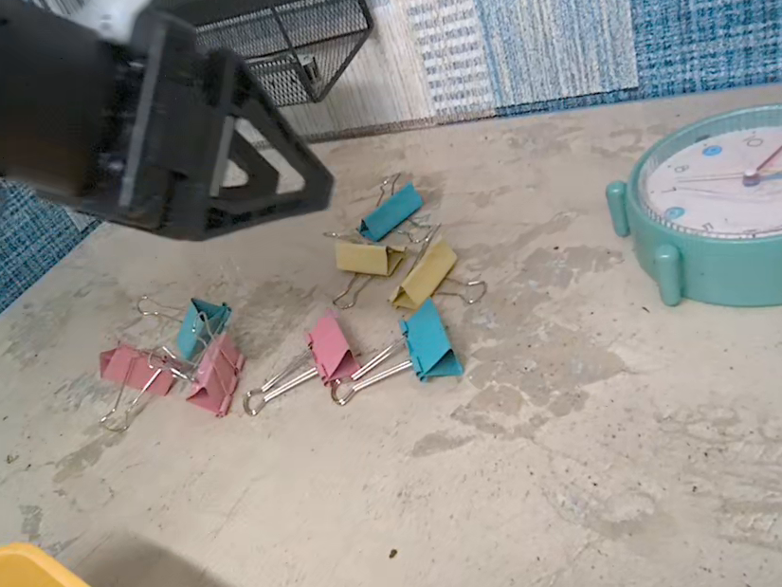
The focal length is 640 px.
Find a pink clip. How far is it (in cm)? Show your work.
Pixel: (222, 363)
Endpoints: (205, 409), (230, 339)
Apparent span = sqrt((230 - 205)**2 + (409 - 339)**2) = 74 px
Real span ~ 4.9 cm
Depth = focal length * real span / apparent span = 640 * 4.9 / 74 = 42.4 cm
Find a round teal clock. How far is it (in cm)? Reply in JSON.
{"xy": [759, 201], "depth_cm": 33.2}
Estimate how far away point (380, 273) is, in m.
0.478
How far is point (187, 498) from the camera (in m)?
0.383
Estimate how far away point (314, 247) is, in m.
0.551
